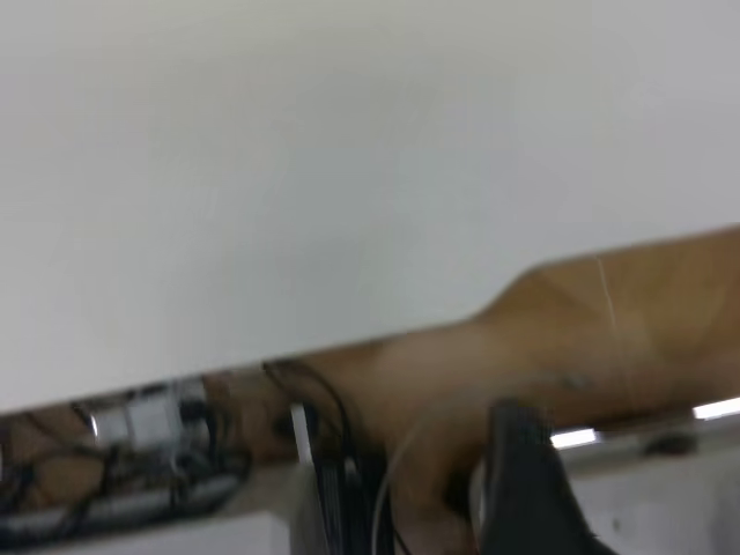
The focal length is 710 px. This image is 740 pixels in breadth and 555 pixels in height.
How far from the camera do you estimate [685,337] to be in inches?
36.21

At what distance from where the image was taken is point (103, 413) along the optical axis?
0.840 m

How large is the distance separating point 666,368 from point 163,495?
63.9cm

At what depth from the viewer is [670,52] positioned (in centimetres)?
43.9

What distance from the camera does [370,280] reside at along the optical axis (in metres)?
0.423

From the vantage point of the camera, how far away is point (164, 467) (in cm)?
84.1

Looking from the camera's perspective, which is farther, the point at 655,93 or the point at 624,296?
the point at 624,296

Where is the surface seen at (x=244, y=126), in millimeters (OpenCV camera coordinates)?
(-81, -97, 430)

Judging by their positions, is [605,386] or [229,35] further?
[605,386]

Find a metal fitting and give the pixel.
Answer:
(145,417)

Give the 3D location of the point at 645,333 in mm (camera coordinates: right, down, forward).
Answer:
(345, 61, 919)

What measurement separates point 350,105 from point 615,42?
16.7 centimetres

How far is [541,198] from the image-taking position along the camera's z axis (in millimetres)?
430

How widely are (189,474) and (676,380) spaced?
2.033 feet

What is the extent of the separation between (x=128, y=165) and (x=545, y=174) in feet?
0.822

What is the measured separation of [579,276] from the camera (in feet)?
3.033

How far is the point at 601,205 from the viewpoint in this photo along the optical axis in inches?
16.95

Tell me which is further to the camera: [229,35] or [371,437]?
[371,437]
